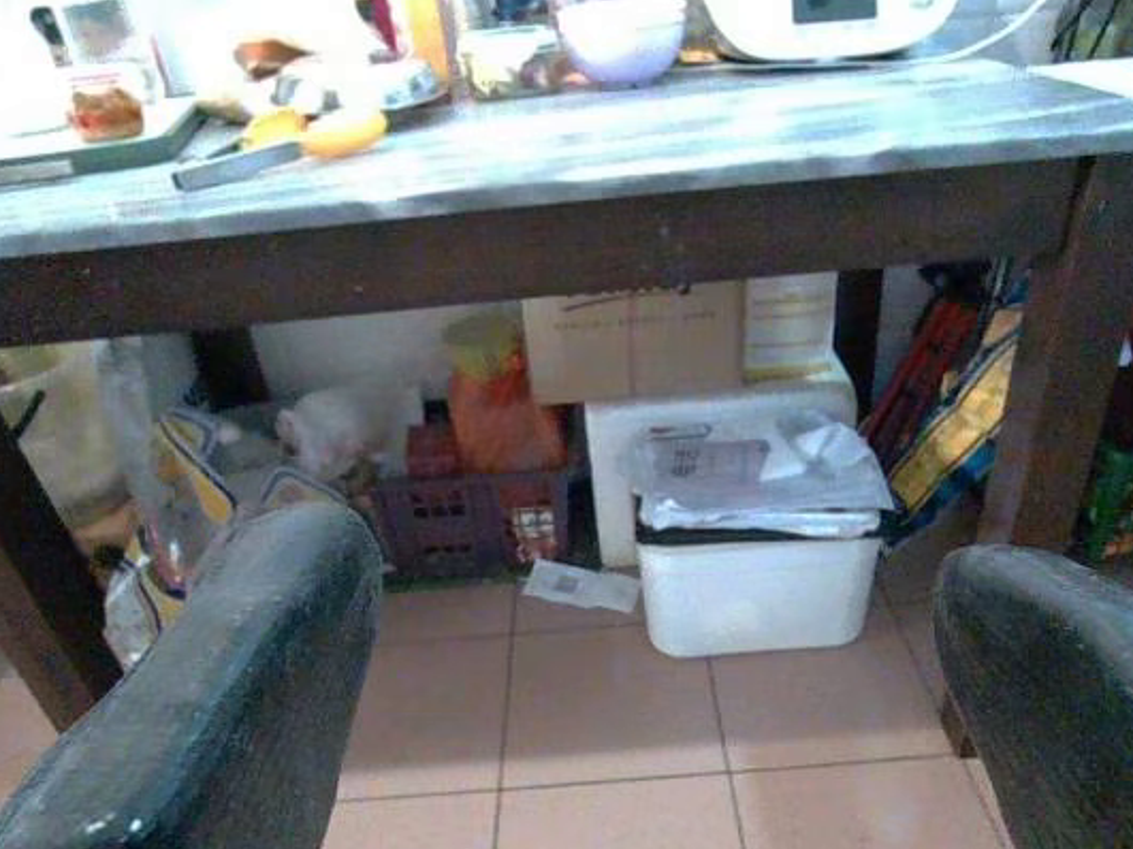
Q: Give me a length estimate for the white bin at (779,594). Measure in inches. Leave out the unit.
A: 11
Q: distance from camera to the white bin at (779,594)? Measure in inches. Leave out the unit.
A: 43
